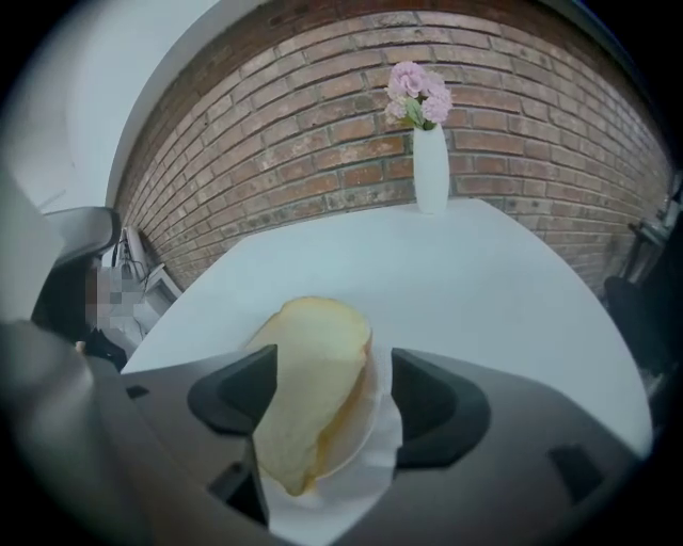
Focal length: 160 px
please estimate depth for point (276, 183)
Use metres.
0.436
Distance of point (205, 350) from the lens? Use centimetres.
17.9
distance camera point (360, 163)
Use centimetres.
36.7
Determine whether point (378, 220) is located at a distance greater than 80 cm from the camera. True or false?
False.
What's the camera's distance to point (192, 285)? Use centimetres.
36.0
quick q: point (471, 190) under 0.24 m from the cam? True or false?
False.
